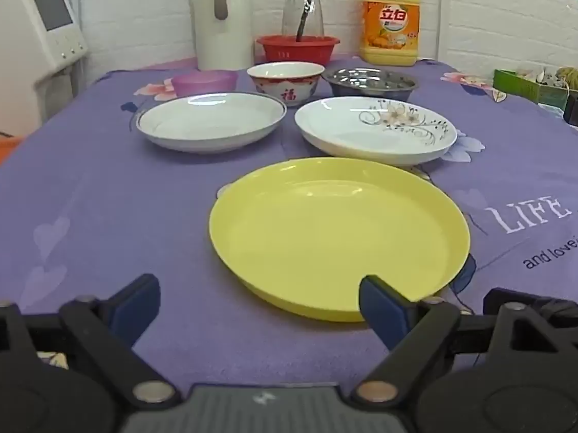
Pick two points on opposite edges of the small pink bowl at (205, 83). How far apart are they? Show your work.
True span: about 9.4 cm
Edges: (172, 85), (237, 78)
Span in pixels = sqrt((237 - 172)^2 + (85 - 78)^2) = 65 px
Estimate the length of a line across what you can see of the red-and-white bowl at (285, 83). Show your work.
True span: about 8.7 cm
Edges: (254, 83), (317, 84)
Span in pixels = sqrt((317 - 254)^2 + (84 - 83)^2) = 63 px
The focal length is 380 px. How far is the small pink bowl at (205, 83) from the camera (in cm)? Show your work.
Depth = focal length * true span / span in pixels = 380 * 9.4 / 65 = 55.0 cm
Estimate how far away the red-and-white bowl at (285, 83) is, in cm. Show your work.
Depth = focal length * true span / span in pixels = 380 * 8.7 / 63 = 52.5 cm
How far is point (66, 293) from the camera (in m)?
0.22
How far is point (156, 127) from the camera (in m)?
0.45
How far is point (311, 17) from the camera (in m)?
0.77
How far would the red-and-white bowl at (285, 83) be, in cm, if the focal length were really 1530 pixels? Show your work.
Depth = focal length * true span / span in pixels = 1530 * 8.7 / 63 = 211.3 cm
